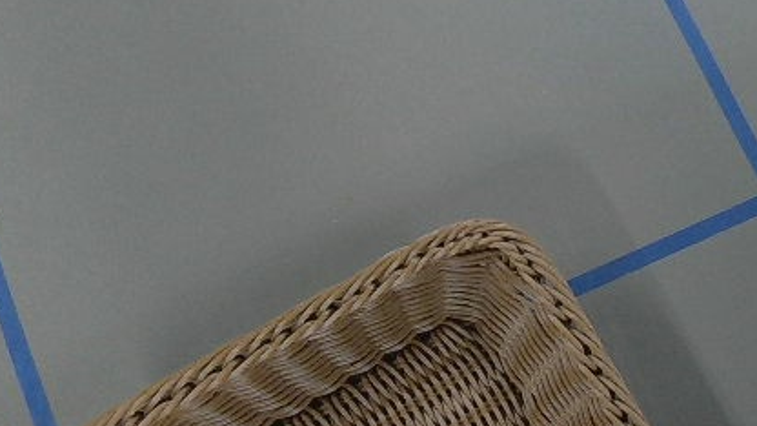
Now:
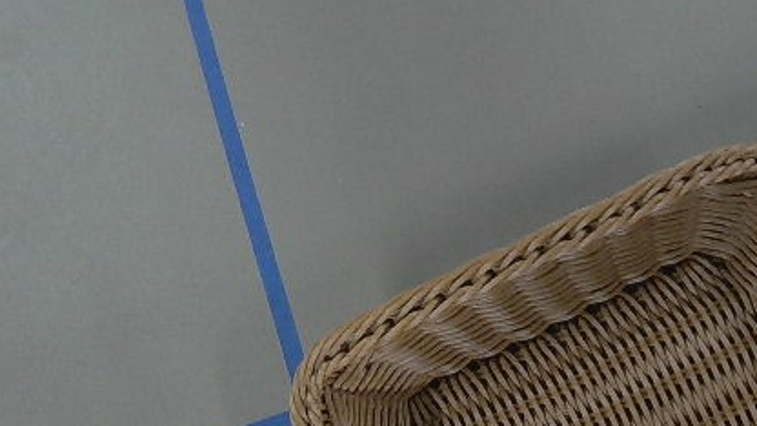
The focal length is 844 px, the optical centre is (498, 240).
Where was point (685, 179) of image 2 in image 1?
[420, 255]
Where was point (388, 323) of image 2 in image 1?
[137, 415]
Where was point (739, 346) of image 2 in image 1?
[491, 404]
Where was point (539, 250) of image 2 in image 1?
[286, 331]
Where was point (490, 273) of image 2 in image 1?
[239, 358]
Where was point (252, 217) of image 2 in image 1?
[4, 313]
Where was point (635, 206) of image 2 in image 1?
[376, 283]
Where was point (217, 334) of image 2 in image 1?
out of view
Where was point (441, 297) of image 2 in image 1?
[190, 386]
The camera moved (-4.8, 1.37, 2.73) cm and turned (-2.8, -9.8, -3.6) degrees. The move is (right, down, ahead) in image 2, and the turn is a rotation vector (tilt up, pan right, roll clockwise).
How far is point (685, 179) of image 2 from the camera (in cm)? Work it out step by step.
Match in image 1: (420, 255)
Lens distortion: small
Without the rotation = (420, 255) rotated by (2.8, 9.8, 3.6) degrees = (565, 213)
Disparity in x = 565 - 685 = -120 px
Pixels from centre = 565 - 498 = 67 px
Depth = (focal length * move right - pixels from centre * move ahead) / disparity = (844 * (-4.8) - 67 * 2.73) / (-120) = (-4051.2 - 182.91) / (-120) = -4234.11 / (-120) = 35.3 cm
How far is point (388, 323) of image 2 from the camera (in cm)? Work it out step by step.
Match in image 1: (137, 415)
Lens distortion: small
Without the rotation = (137, 415) rotated by (2.8, 9.8, 3.6) degrees = (292, 347)
Disparity in x = 292 - 388 = -96 px
Pixels from centre = 292 - 498 = -206 px
Depth = (focal length * move right - pixels from centre * move ahead) / disparity = (844 * (-4.8) - (-206) * 2.73) / (-96) = (-4051.2 - (-562.38)) / (-96) = -3488.82 / (-96) = 36.3 cm
